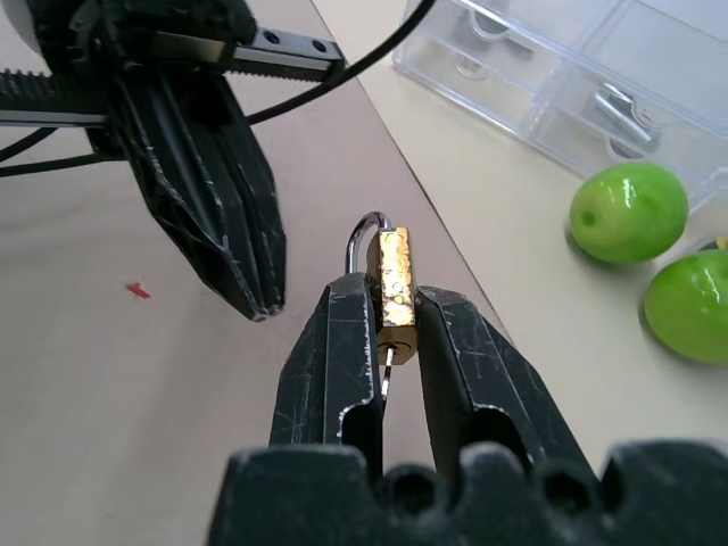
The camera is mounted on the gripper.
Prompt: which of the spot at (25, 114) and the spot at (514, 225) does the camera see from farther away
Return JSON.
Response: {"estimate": "spot at (514, 225)"}

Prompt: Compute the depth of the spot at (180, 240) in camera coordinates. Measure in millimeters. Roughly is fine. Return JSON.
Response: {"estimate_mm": 115}

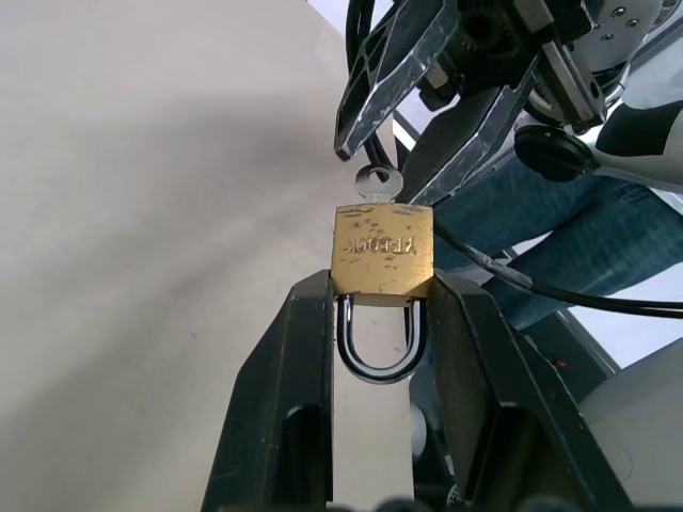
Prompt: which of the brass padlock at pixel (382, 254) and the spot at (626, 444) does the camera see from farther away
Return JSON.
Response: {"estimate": "spot at (626, 444)"}

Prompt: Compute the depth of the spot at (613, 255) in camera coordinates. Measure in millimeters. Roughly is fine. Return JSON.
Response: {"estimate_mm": 855}

